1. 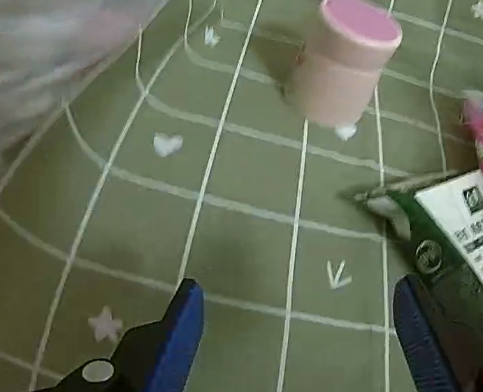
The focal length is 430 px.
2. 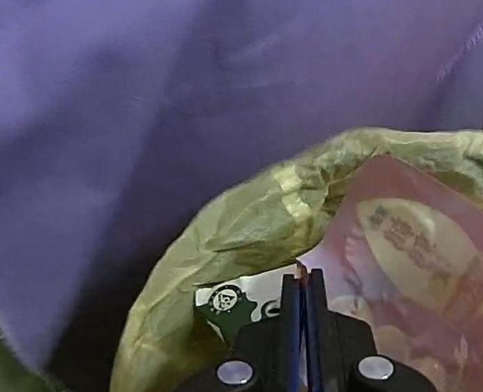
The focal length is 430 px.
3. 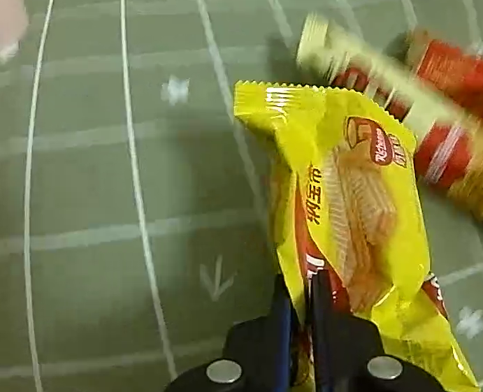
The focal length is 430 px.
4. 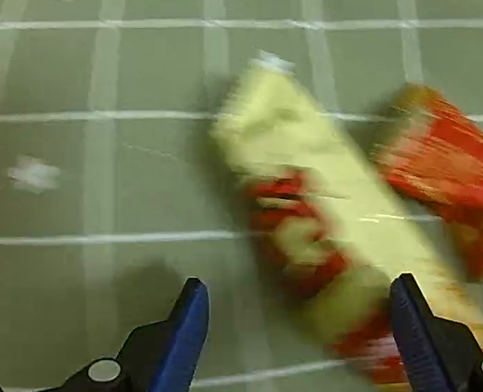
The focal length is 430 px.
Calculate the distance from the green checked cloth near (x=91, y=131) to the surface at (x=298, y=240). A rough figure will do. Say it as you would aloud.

Eighty-eight millimetres.

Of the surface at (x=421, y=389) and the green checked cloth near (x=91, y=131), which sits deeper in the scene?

The green checked cloth near (x=91, y=131).

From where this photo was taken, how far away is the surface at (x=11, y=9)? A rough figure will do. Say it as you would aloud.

One hundred seventy-three millimetres.

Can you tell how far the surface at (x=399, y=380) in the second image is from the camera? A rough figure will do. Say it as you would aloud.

Seventy-three millimetres.

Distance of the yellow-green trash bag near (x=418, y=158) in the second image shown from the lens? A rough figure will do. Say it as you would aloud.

One hundred fifty-seven millimetres.

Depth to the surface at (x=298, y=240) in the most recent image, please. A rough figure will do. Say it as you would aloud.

One hundred twenty-eight millimetres.

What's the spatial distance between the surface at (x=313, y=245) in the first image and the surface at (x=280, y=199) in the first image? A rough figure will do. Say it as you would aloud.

Twenty-nine millimetres.

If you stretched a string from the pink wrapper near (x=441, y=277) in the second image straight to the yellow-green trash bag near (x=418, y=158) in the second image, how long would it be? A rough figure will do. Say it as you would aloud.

Fifty-one millimetres.

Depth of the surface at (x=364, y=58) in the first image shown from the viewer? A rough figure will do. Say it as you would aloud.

Two hundred fifteen millimetres.

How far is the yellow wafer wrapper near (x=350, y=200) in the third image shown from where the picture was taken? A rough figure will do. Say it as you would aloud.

One hundred thirty-two millimetres.

